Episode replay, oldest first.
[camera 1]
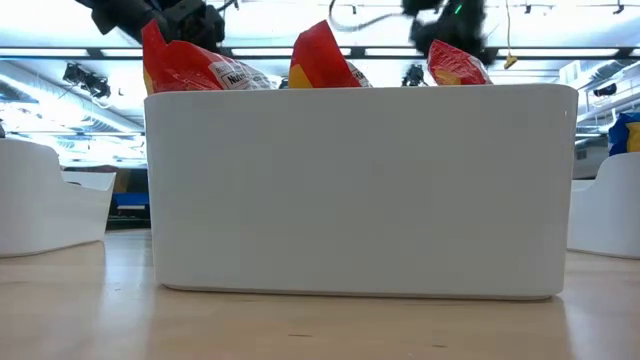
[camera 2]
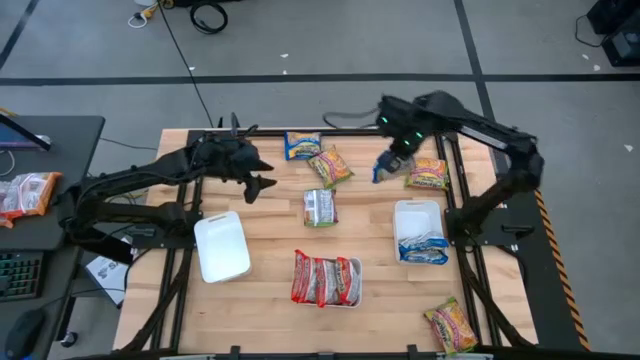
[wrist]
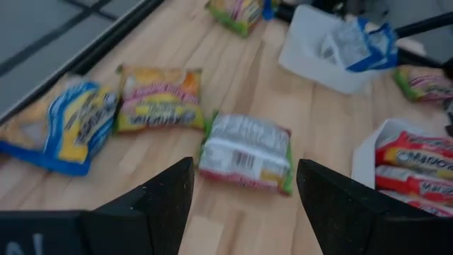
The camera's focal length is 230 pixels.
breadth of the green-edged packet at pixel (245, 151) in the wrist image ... 5 in
